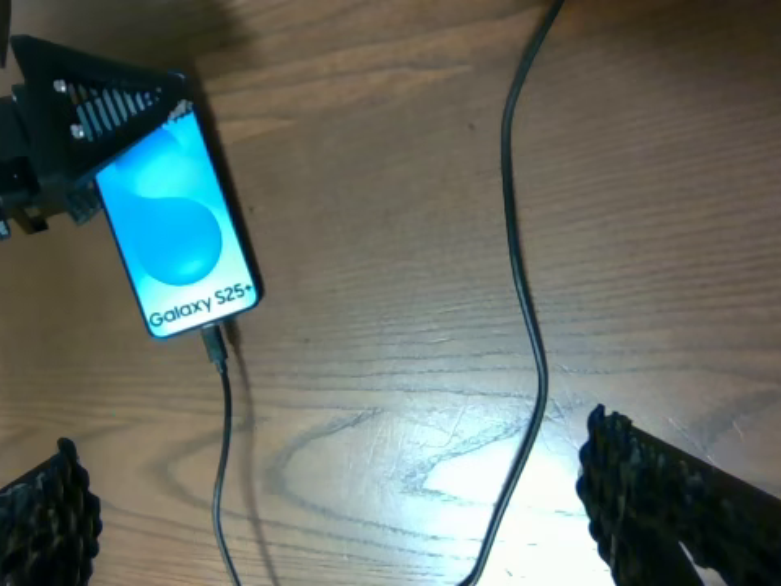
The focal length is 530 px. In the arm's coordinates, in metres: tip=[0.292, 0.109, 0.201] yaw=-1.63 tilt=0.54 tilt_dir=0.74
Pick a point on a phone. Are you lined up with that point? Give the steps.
Phone: at (181, 241)
Where the gripper would land: (474, 335)
Offset right in the picture ≈ -0.180 m
Offset up in the picture ≈ 0.051 m
Picture right, in the arm's axes = (cos(yaw), sin(yaw)) = (cos(-1.63), sin(-1.63)) = (-0.059, -0.998)
Picture up, in the arm's axes = (-sin(yaw), cos(yaw)) = (0.998, -0.059)
Move = offset right · picture right + offset up · picture up = -0.180 · (-0.059, -0.998) + 0.051 · (0.998, -0.059) = (0.062, 0.177) m
Goal = tip + move = (0.292, 0.109) + (0.062, 0.177) = (0.354, 0.286) m
Distance to move = √(0.062² + 0.177²) = 0.188 m
Lined up (within 0.02 m)? 0.188 ≥ 0.02, so no
